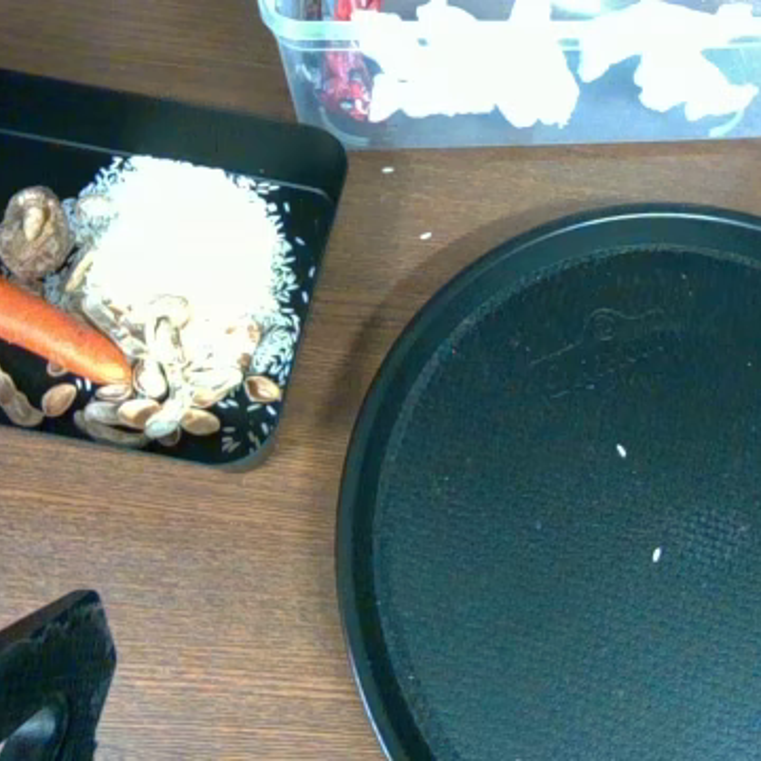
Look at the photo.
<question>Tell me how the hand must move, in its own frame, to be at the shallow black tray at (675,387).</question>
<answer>right 119 mm, then down 91 mm, then forward 255 mm</answer>
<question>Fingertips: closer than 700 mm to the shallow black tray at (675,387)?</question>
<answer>yes</answer>
